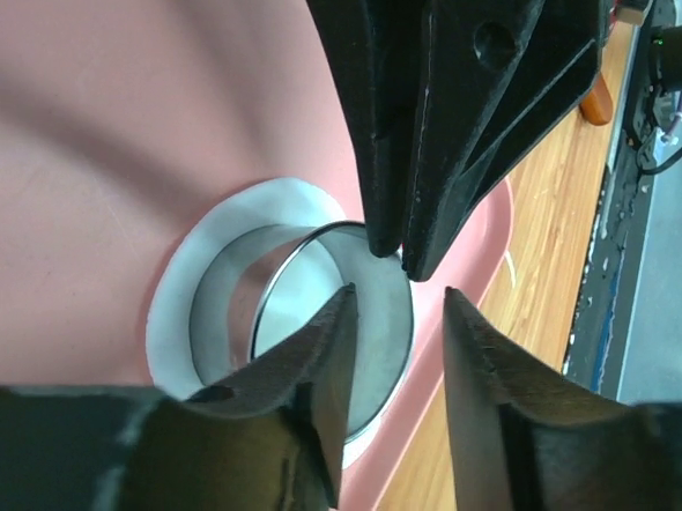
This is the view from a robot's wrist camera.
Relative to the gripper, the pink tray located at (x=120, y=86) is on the left.
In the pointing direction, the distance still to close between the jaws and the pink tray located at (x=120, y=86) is 1.5 in.
